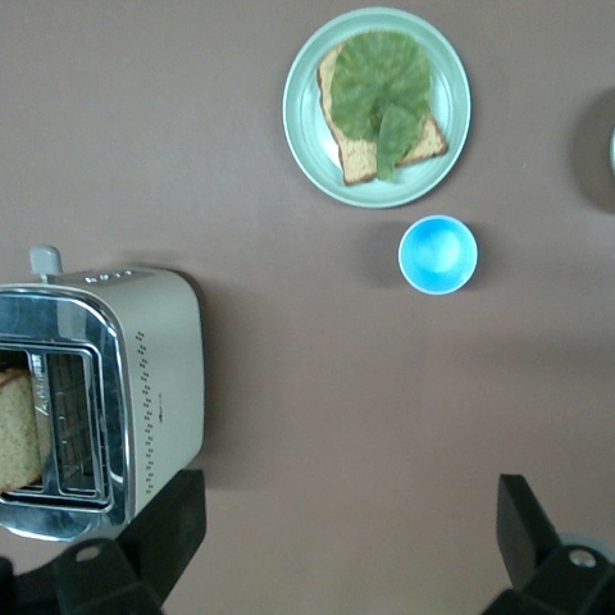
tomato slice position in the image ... Not visible
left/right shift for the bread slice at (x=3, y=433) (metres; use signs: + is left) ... +0.330
